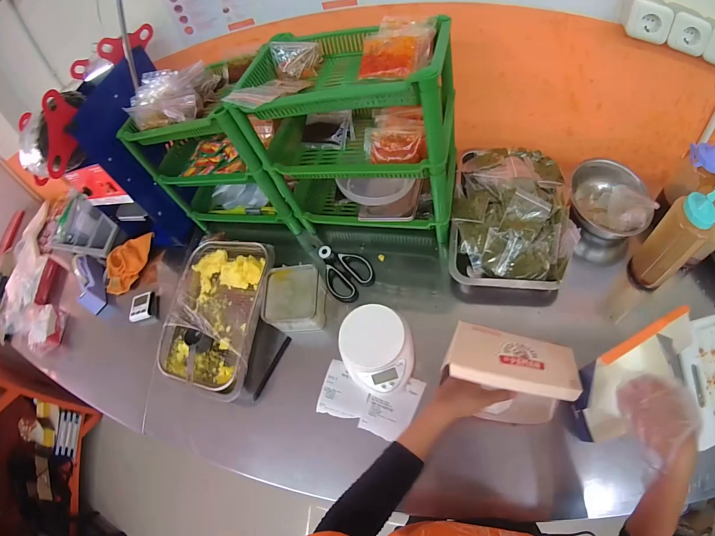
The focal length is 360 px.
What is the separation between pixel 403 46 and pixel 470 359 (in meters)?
0.433

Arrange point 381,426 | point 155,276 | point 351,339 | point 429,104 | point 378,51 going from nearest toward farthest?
point 429,104
point 378,51
point 381,426
point 351,339
point 155,276

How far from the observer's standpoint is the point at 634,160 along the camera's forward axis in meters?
0.648

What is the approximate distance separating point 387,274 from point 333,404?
0.253m

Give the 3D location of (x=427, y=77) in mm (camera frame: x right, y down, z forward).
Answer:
(70, -213, 357)

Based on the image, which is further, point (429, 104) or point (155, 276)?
point (155, 276)

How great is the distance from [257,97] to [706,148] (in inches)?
28.34

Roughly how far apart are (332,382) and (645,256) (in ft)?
1.957

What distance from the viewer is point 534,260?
0.559 metres

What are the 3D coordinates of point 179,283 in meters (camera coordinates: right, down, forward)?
(-0.374, 0.030, 0.690)

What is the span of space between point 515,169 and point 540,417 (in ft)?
1.452

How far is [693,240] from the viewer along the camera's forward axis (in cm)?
36.4

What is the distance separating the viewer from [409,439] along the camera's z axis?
0.400 metres

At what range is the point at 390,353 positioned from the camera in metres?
0.565

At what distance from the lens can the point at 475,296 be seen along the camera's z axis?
0.637 metres

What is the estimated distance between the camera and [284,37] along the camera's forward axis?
51.0 cm

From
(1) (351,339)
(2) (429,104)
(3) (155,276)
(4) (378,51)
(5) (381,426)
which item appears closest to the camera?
(2) (429,104)

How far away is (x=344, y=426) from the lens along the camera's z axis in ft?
1.805

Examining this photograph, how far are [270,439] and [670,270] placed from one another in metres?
0.756

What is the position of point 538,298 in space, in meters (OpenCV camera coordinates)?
(0.332, 0.056, 0.605)

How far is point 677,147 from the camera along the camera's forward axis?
55.3 cm

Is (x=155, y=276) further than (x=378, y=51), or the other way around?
(x=155, y=276)

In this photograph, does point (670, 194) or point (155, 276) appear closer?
point (670, 194)
